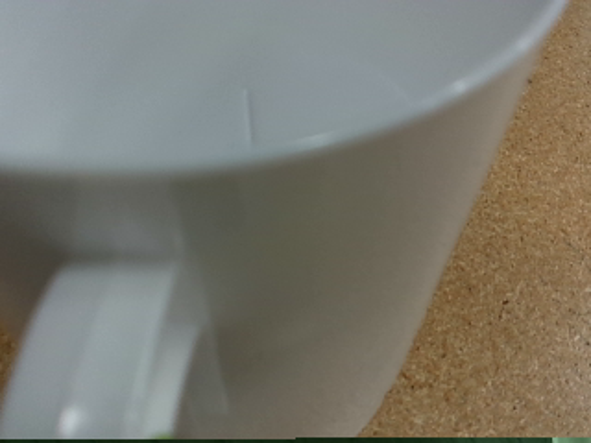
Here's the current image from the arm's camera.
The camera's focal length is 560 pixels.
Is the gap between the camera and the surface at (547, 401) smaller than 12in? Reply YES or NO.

YES.

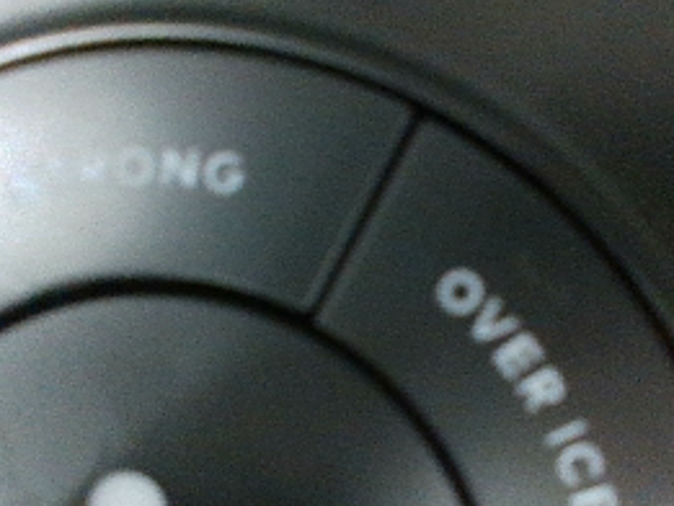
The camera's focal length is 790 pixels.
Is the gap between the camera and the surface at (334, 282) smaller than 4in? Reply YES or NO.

YES.

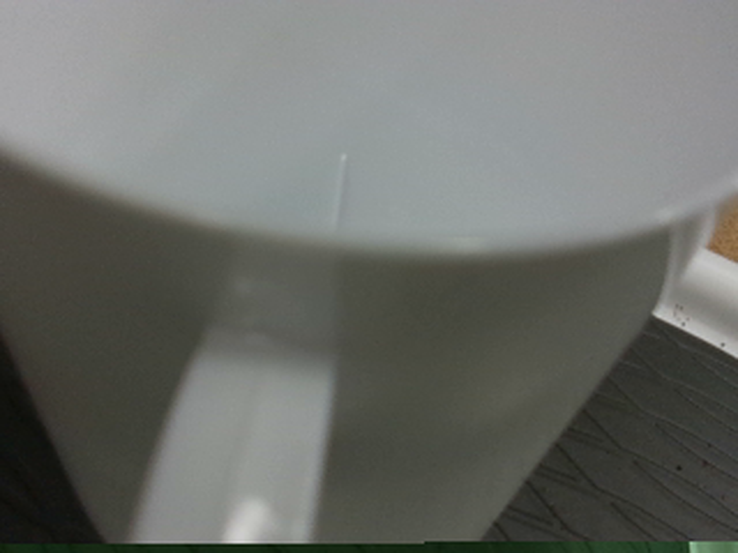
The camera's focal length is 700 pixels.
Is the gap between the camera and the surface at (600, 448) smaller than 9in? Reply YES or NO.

YES.

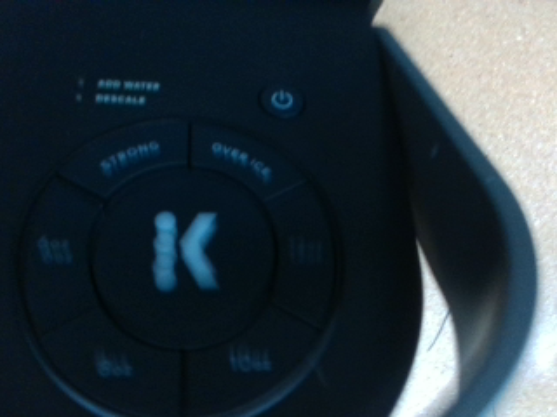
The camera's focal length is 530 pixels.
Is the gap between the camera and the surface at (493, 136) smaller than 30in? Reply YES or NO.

YES.

